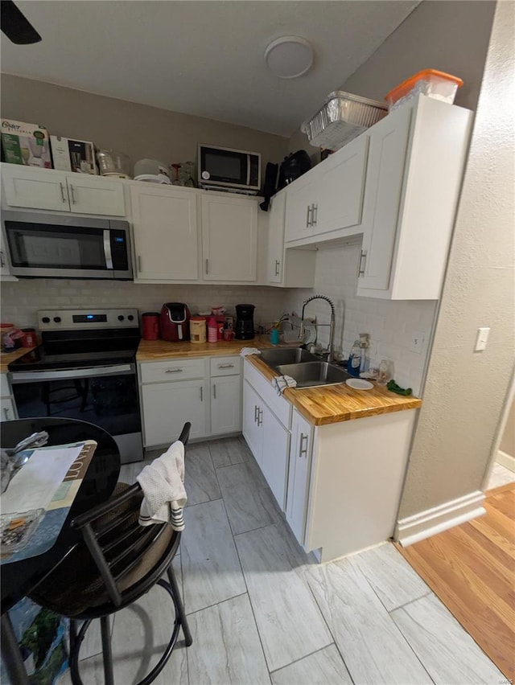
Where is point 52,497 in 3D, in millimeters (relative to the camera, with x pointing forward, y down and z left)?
(848, 497, 656)

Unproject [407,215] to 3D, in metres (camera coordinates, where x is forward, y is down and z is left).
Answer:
(1.12, -0.54, -0.63)

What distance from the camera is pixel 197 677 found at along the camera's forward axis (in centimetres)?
102

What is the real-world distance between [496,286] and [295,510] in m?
1.58

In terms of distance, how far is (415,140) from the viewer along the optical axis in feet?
3.44

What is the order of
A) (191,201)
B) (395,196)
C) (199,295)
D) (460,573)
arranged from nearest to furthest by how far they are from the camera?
(395,196), (460,573), (191,201), (199,295)

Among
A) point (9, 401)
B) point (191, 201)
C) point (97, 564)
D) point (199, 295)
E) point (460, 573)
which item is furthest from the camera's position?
point (199, 295)

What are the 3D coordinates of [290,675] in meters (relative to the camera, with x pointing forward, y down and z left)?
(1.04, 1.31, -0.13)

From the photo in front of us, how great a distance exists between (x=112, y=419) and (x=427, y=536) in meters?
2.27

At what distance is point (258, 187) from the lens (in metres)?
2.26

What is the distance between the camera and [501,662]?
1.09 m

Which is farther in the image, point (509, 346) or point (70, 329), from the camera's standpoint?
point (70, 329)

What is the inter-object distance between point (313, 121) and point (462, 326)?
4.36 feet

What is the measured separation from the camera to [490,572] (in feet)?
4.70

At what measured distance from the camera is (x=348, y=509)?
1403 mm

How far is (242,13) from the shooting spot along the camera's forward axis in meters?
1.33

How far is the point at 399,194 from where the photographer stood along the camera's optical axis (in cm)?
112

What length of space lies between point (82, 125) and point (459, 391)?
10.5ft

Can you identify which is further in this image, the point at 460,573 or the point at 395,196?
the point at 460,573

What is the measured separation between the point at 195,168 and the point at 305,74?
3.44 ft

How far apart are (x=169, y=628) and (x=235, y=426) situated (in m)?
1.37

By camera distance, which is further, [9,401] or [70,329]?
[70,329]

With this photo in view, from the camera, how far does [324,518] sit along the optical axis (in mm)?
1363
